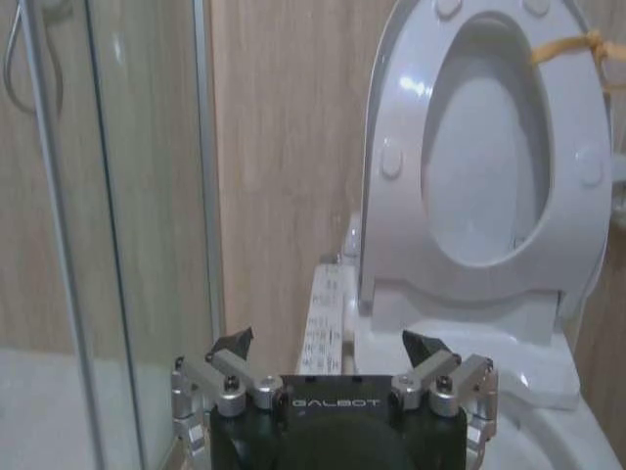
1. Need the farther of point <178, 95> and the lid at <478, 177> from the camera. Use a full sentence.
When point <178, 95> and the lid at <478, 177> are compared by camera distance, the farther is point <178, 95>.
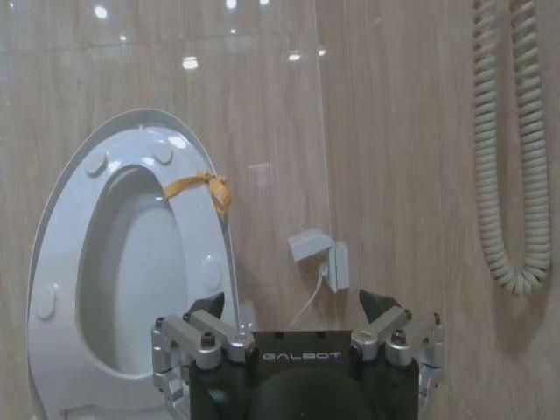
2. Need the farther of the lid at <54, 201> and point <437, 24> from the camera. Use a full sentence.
When the lid at <54, 201> and point <437, 24> are compared by camera distance, the farther is the lid at <54, 201>.
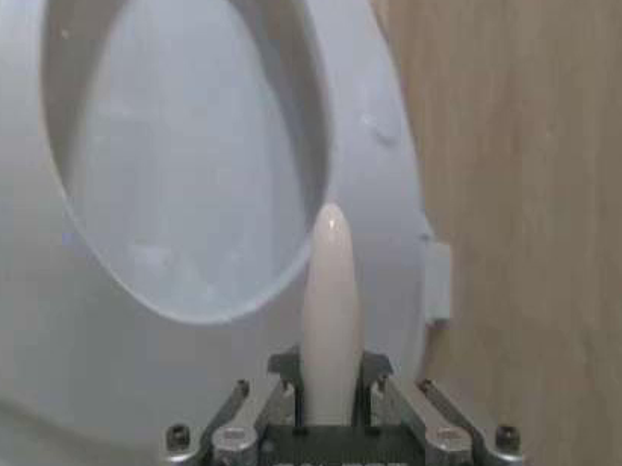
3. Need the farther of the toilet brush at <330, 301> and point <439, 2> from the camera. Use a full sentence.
When the toilet brush at <330, 301> and point <439, 2> are compared by camera distance, the farther is point <439, 2>.
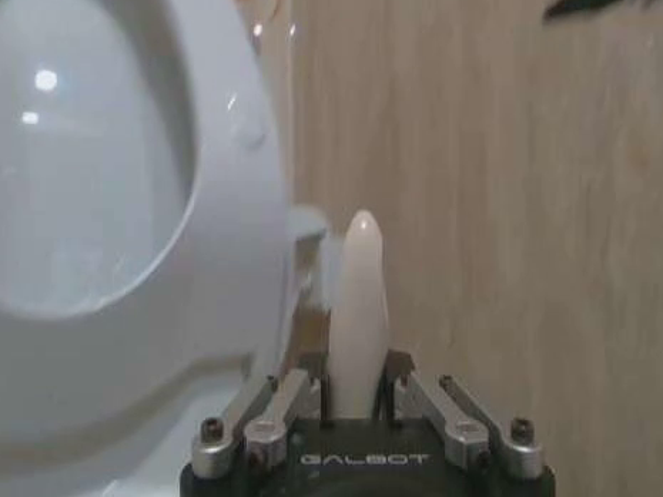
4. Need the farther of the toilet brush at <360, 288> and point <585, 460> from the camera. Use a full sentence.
When the toilet brush at <360, 288> and point <585, 460> are compared by camera distance, the farther is point <585, 460>.
